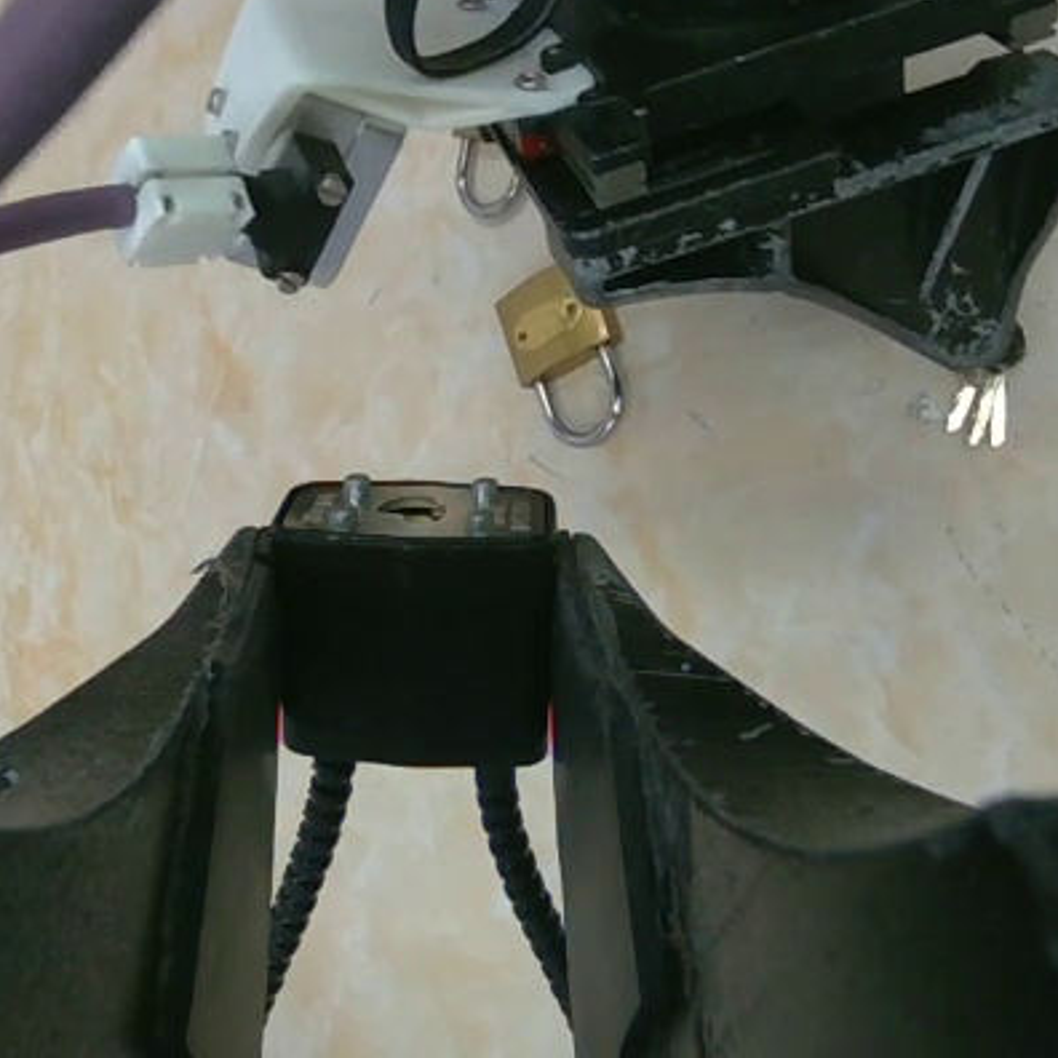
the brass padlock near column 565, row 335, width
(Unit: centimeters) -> 3.4
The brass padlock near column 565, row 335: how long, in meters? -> 0.056
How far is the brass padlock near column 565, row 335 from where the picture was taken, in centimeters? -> 36.4
